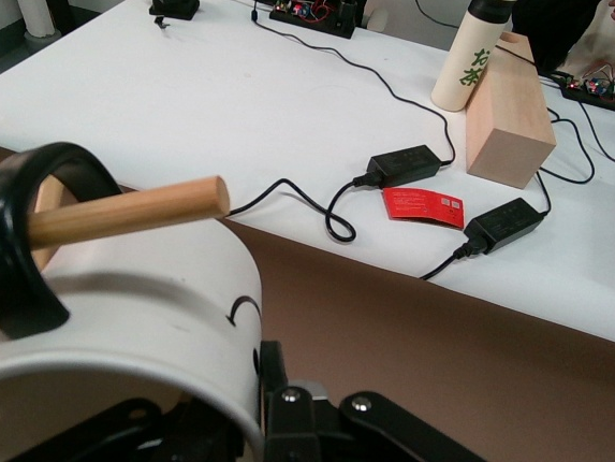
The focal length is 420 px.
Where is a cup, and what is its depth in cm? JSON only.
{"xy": [100, 322], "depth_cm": 10.6}
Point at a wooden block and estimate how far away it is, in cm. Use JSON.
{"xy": [512, 112], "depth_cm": 64.9}
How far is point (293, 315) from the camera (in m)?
0.450
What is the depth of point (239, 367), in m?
0.119
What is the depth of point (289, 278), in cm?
48.1
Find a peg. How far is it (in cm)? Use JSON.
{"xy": [132, 210], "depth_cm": 9.7}
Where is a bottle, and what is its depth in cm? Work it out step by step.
Pixel: (471, 45)
Edges: (455, 39), (490, 55)
Size in the image = sqrt((490 - 455)^2 + (55 - 39)^2) = 38 px
True size ≈ 6.7 cm
Depth = focal length * true size / size in the image = 420 * 6.7 / 38 = 74.1 cm
